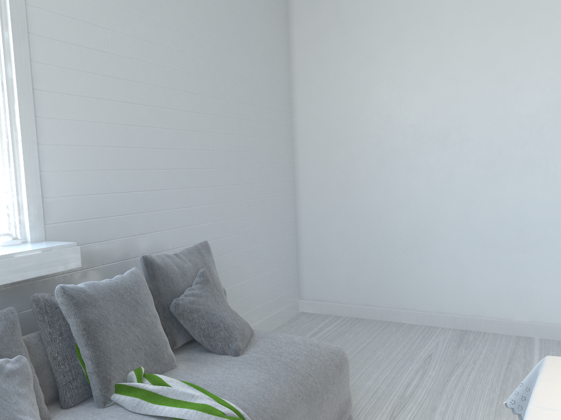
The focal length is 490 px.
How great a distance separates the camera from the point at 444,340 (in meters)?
4.31

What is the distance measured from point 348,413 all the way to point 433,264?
2.22 m

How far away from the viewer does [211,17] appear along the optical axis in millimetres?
4003

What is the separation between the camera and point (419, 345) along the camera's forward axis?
4221mm

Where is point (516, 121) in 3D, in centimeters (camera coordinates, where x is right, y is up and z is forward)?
(205, 85, 422)

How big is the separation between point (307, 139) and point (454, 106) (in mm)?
1518

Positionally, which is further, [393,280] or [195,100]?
[393,280]

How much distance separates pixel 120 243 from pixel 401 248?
2791 millimetres

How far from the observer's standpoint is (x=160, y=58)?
349 cm

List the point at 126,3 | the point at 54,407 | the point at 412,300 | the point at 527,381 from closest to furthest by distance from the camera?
the point at 527,381 → the point at 54,407 → the point at 126,3 → the point at 412,300

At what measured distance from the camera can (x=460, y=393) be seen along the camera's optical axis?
130 inches

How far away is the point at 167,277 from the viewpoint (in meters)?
2.89

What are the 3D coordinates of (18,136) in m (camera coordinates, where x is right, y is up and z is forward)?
(-1.38, 0.43, 2.56)

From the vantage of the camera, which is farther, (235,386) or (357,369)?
(357,369)

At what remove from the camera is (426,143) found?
4.61 meters

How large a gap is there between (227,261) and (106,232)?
53.4 inches

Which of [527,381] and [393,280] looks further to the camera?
[393,280]

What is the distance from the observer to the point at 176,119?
3638mm

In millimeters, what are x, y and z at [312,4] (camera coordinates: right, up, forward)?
(326, 2223, 5020)

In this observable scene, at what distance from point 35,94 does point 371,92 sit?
10.4 feet

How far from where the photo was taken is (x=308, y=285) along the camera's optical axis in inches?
211

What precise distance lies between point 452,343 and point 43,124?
11.8 ft

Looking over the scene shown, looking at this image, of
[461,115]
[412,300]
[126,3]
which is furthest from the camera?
[412,300]
